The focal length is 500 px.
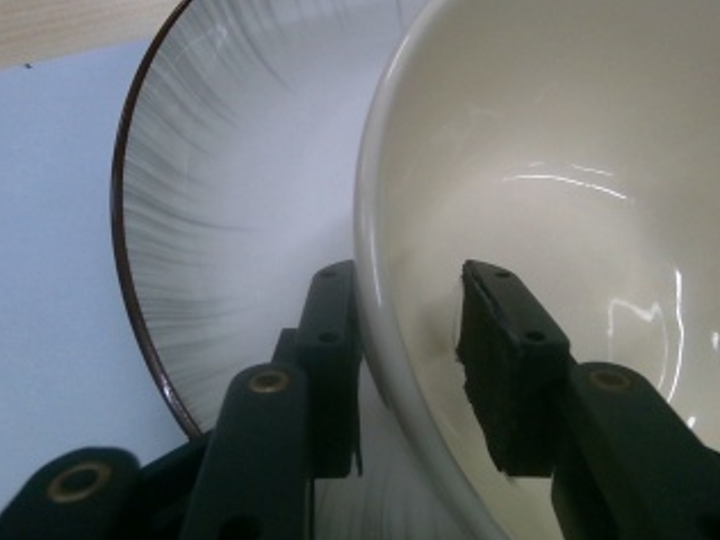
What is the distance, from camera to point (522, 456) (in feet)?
0.224

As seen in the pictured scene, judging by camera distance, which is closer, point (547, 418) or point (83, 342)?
point (547, 418)

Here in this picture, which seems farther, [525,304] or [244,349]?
[244,349]

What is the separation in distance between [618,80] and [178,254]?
0.100 meters

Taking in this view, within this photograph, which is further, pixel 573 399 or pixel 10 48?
pixel 10 48

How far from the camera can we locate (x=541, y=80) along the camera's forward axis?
105 millimetres

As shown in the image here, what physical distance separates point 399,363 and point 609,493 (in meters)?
0.031

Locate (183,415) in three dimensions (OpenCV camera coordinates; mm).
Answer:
(-28, 23, 79)

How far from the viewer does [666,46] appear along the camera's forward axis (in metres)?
0.097

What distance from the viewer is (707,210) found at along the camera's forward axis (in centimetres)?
10.8

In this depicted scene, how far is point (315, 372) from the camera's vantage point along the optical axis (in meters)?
0.069

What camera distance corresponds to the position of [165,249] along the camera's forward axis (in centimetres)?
10.1

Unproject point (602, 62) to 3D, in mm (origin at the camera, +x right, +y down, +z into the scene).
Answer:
(50, -43, 101)

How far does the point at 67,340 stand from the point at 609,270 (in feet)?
0.413

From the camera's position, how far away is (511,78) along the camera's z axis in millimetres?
103

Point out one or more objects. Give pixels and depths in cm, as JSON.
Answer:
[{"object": "cream bowl", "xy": [623, 169], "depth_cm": 11.7}, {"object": "grey-striped plate", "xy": [224, 169], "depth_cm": 12.0}]

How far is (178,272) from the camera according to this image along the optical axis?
0.340 feet

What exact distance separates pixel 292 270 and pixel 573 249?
68 mm
